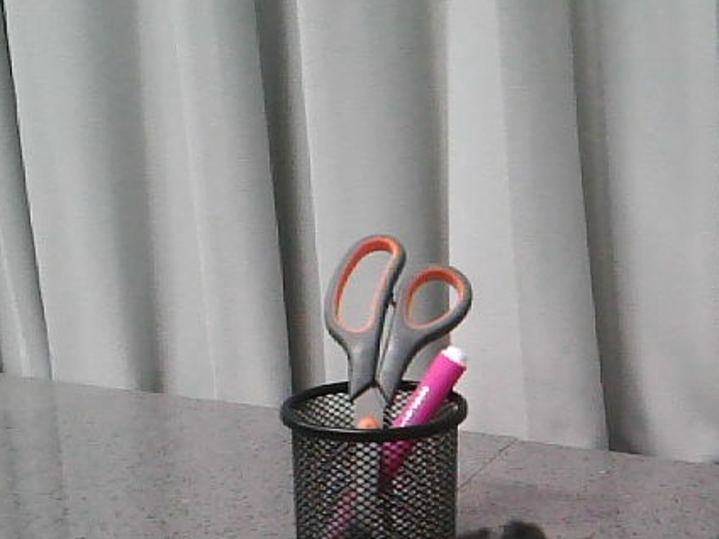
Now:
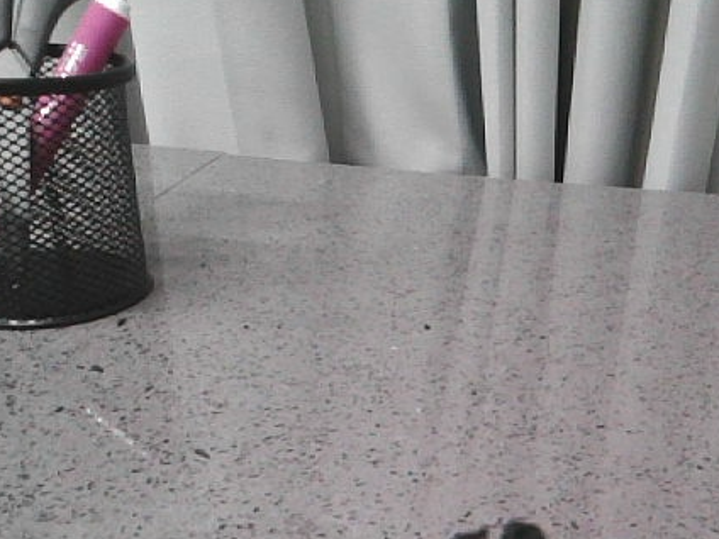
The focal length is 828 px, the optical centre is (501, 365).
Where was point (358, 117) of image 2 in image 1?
[637, 407]
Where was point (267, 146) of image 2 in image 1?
[553, 433]
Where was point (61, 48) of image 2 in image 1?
[411, 385]
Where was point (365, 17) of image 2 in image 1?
[648, 324]
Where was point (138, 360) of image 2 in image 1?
out of view
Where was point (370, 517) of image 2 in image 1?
out of view
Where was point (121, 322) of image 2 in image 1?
out of view
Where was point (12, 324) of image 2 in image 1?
out of view
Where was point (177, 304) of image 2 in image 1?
out of view
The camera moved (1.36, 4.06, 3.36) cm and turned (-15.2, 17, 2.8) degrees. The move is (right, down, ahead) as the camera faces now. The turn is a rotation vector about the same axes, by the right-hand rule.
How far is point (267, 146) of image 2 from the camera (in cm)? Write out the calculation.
Same point in image 1: (553, 433)
Lens distortion: small
Corrected for the turn = (553, 433) rotated by (15.2, -17, -2.8) degrees = (299, 212)
Disparity in y = 212 - 146 = 66 px
Pixels from centre = 212 - 365 = -153 px
Depth = (focal length * move down - pixels from centre * move ahead) / disparity = (828 * 4.06 - (-153) * 3.36) / 66 = (3361.68 - (-514.08)) / 66 = 3875.76 / 66 = 58.7 cm
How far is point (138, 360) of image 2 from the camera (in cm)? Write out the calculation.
Same point in image 1: out of view, so can't triangulate
Estimated depth: about 31.8 cm
